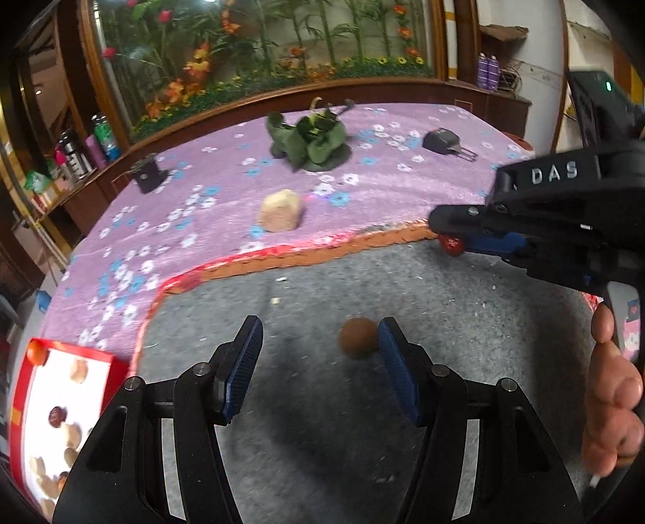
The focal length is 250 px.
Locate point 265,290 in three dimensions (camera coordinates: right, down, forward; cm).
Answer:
(-4.0, 2.0, 18.3)

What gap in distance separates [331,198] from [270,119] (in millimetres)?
144

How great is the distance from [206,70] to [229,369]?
1.343 metres

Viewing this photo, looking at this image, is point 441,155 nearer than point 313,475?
No

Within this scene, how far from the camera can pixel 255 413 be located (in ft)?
0.415

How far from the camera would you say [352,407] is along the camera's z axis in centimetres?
12.4

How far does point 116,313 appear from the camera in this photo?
19.9 centimetres

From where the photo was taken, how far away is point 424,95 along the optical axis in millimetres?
1022

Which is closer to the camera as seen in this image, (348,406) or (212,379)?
(212,379)

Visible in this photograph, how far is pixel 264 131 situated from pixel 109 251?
0.387m

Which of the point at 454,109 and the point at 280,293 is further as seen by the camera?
the point at 454,109

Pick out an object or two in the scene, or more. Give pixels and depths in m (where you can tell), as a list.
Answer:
- round brown fruit [357, 337]: 0.135 m
- red fruit [450, 245]: 0.142 m
- red-rimmed white tray [65, 403]
- purple flowered cloth [202, 210]: 0.292 m
- grey mat [444, 323]: 0.149 m
- black clip [444, 142]: 0.299 m

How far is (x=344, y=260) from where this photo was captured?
192 mm

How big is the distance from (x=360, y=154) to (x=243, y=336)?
0.313m

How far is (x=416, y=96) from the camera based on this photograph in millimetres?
1027

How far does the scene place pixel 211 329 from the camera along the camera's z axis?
16.7 centimetres

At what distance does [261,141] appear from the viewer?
0.432 m

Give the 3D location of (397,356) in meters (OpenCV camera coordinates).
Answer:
(0.030, 0.035, 0.086)
